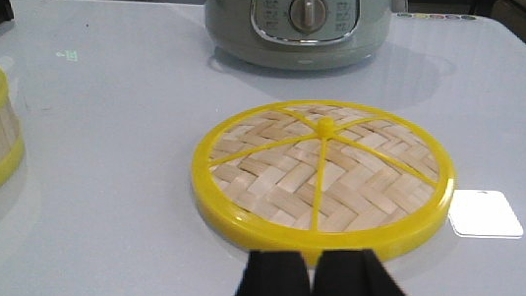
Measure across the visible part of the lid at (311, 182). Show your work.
True size ≈ 20.7 cm
Edges: (194, 186), (454, 178)
Apparent size = √((454 - 194)² + (186 - 178)²) = 260 px
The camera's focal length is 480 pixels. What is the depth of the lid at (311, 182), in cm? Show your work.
Distance from the camera = focal length · true size / apparent size = 480 · 20.7 / 260 = 38.2 cm
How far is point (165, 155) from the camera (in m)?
0.43
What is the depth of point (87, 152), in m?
0.43
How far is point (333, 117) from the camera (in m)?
0.44
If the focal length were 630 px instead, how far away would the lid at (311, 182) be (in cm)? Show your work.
Distance from the camera = focal length · true size / apparent size = 630 · 20.7 / 260 = 50.2 cm
